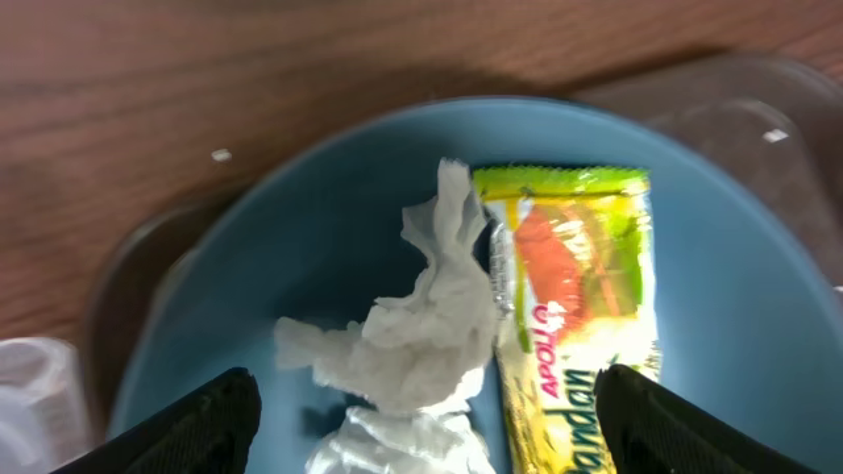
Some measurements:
Q: By how much should the gripper move forward to bring its tips level with the bowl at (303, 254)? Use centimeters. A rough figure will do. Reply in plain English.
A: Roughly 5 cm ahead of the tips.
Q: Is the gripper's aim off the wrapper by no more than 2.1 cm? Yes or no?
A: No.
Q: Tell me which way, left or right, the TCP should go for the bowl. Reply in plain English.
A: Should be left.
Q: how far in front of the tool tip is the wrapper, along the approach
Use centimeters. A rough figure will do. Reply in plain English.
A: Close to 6 cm.
